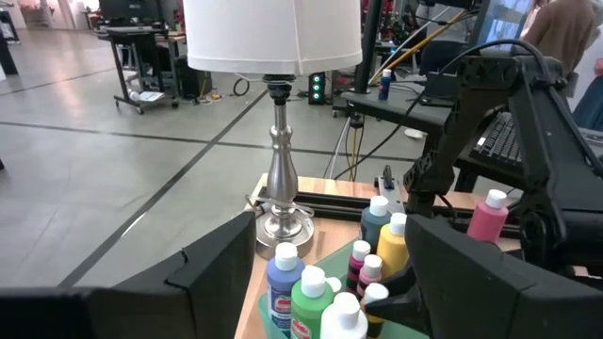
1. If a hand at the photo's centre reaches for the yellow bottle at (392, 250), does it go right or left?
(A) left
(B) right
(B) right
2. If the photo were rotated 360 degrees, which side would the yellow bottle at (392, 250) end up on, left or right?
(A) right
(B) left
(A) right
